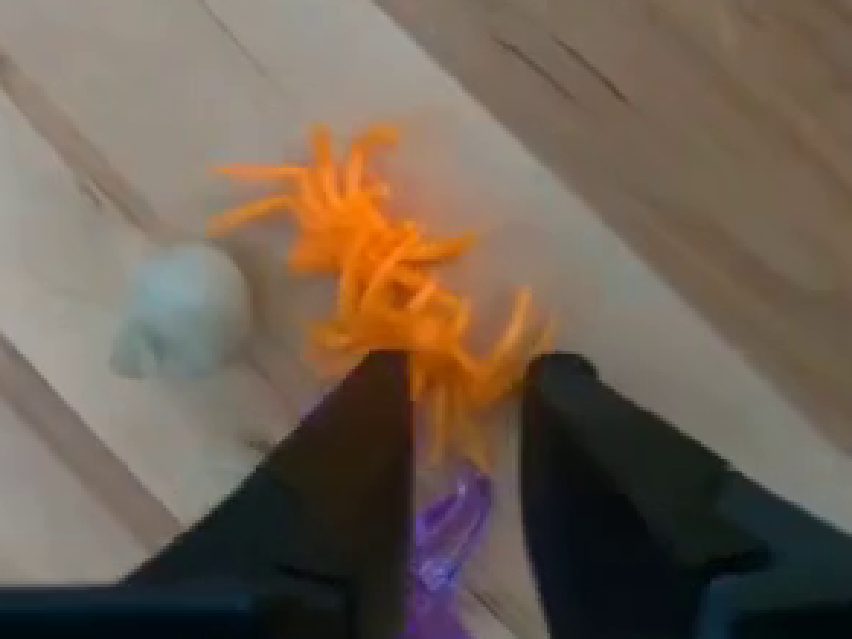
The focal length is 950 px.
The pale skull at (x=178, y=309) — how wide is it in reality?
0.7 inches.

Estimate depth: the purple trinket at (x=437, y=570).
4.7 inches.

I want to know how far the orange spider at (x=463, y=370) is from the camera.
4.3 inches.

What is the depth value of the pale skull at (x=178, y=309)?
4.5 inches.

